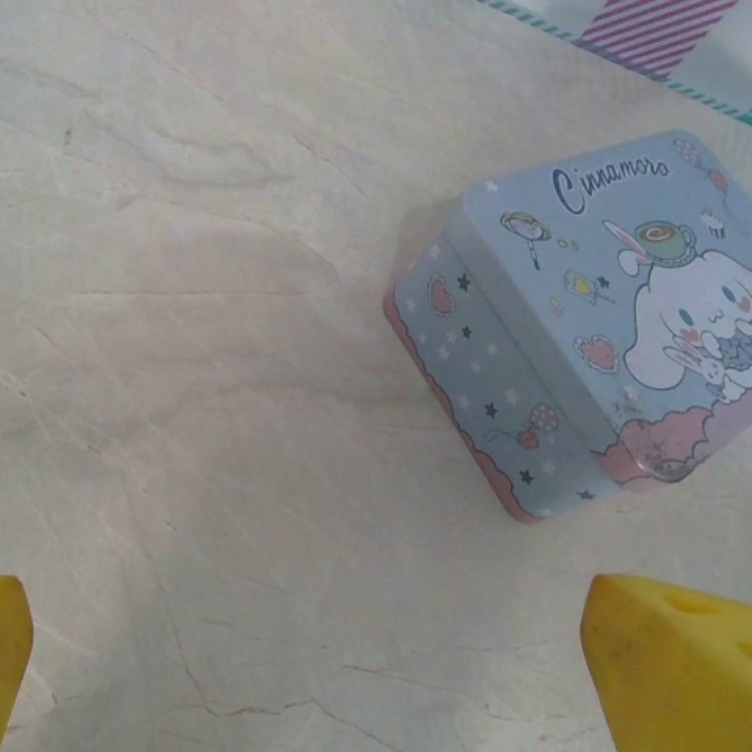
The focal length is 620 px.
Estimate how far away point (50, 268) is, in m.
0.244
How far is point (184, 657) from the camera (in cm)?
20.0
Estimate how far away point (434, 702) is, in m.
0.220
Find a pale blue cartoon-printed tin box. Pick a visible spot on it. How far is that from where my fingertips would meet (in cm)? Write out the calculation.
Where the fingertips would meet: pixel (306, 611), depth: about 9.3 cm
Pale blue cartoon-printed tin box: pixel (603, 312), depth: about 22.7 cm
Forward = object depth - fingertip depth = 22.7 - 9.3 = 13.4 cm
Right of the fingertips: about 11.1 cm
Down from the fingertips: about -5.9 cm
Total distance = sqrt(forward^2 + right^2 + down^2) = sqrt(13.4^2 + 11.1^2 + (-5.9)^2) = 18.4 cm
